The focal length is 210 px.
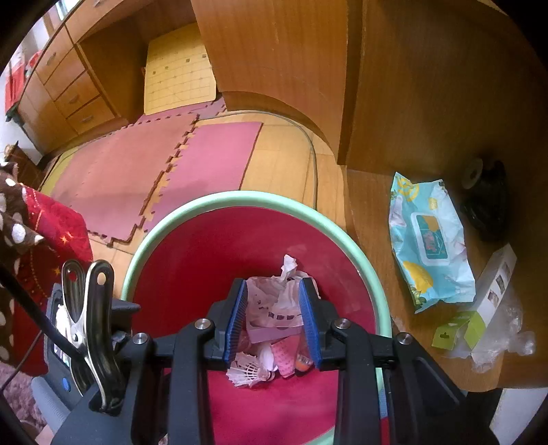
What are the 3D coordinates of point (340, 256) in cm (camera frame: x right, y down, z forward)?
(5.6, 2.3, 17.3)

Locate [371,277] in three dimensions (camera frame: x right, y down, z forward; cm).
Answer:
(7.4, 3.7, 14.7)

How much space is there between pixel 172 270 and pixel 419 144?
0.393 meters

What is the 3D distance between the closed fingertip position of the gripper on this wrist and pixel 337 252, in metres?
0.071

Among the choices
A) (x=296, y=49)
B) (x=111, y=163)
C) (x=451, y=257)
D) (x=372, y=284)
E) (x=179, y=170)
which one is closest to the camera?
(x=372, y=284)

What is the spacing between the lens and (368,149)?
30.2cm

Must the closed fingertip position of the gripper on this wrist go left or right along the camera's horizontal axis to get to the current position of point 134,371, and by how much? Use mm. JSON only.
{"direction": "left", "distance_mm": 51}

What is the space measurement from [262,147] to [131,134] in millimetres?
691

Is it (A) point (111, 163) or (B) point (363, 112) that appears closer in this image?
(B) point (363, 112)

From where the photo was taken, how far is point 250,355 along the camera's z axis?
0.278 m

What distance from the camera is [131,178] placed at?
0.594 m

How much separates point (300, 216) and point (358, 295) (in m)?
0.085

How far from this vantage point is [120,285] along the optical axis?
1.431 ft

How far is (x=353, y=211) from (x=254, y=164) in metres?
0.323

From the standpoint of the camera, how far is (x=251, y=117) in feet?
2.145

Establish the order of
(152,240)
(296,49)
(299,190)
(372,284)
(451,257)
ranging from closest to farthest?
(372,284) < (152,240) < (451,257) < (296,49) < (299,190)

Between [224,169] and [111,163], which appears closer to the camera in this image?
[224,169]

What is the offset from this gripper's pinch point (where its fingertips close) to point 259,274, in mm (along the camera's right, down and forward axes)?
(-23, 28, 171)

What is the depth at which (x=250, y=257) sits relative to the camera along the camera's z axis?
0.875ft

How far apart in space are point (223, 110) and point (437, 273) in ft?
2.714

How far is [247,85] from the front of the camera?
1.758 ft

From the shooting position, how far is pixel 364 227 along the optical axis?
1.000 ft

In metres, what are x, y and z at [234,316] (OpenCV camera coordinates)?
(-0.018, 0.039, 0.088)

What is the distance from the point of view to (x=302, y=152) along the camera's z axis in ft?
1.789

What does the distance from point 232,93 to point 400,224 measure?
663 mm

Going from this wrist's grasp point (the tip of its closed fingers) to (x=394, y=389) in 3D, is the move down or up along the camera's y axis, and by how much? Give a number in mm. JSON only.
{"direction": "down", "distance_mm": 23}

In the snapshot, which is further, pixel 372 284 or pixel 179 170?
pixel 179 170
